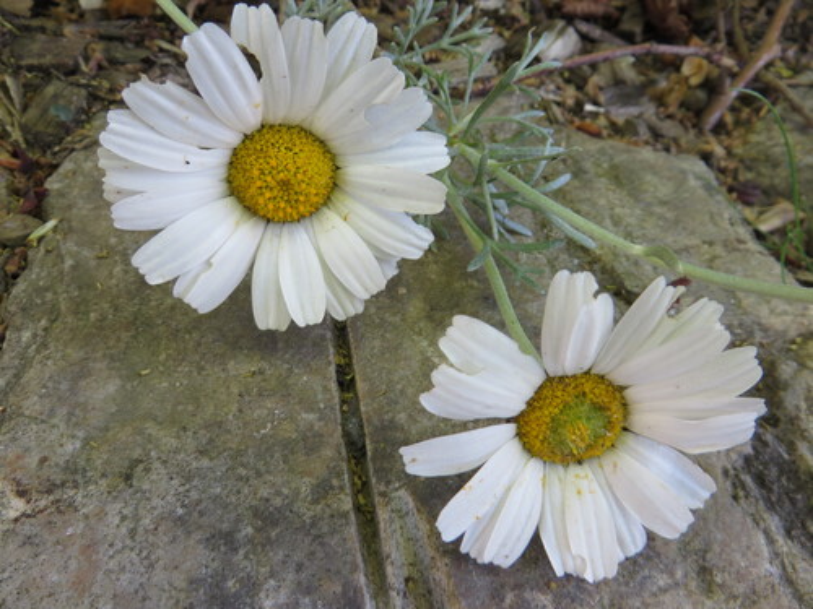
Operator: Would a 8 centimetres slot accommodate the daisy flower at (586,427) widthwise? (yes/no)
Robot: Yes.
Operator: 3 centimetres of clearance, enough for the yellow flower center at (282,172)? (yes/no)
Robot: Yes.
Operator: Check whether the width of the green flower center at (571,418) is under 3 centimetres. (yes/no)
Robot: Yes.
Operator: How wide does the twig at (638,51) measure, in centimeters?
Robot: My estimate is 0.2 centimetres.
Operator: Need depth of the twig at (638,51) from the camera. Give it in centimeters.
Robot: 24.1 centimetres.
Operator: Tell me the distance between the camera and the green flower center at (571,418). Give it in centimeters.
Robot: Somewhere near 17.1 centimetres.
Operator: If I drew a straight line from the twig at (638,51) to the yellow flower center at (282,172), how long would it be, in centimeters?
Robot: The distance is about 9.6 centimetres.
